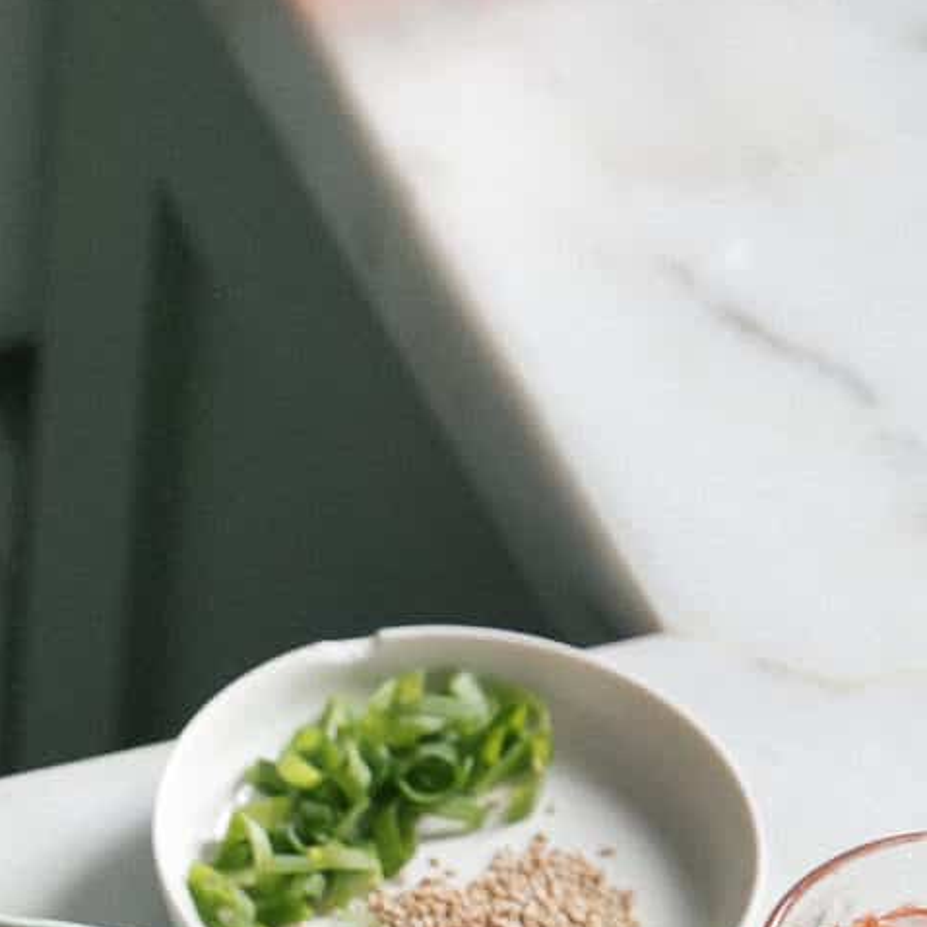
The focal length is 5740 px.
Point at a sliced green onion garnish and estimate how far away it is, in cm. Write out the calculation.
Location: (369, 798)
Endpoints: (194, 902), (542, 699)
Size in the image = √((542 − 194)² + (902 − 699)²) = 403 px
Real size ≈ 9.0 cm
Distance = focal length × real size ÷ size in the image = 5740 × 9.0 ÷ 403 = 128.2 cm
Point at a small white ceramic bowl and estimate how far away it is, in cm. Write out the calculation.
Location: (580, 803)
Endpoints: (183, 735), (759, 877)
Size in the image = √((759 − 183)² + (877 − 735)²) = 593 px
Real size ≈ 13.3 cm
Distance = focal length × real size ÷ size in the image = 5740 × 13.3 ÷ 593 = 128.7 cm
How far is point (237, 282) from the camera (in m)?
1.61
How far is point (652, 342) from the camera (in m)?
1.41
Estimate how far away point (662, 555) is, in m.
1.35
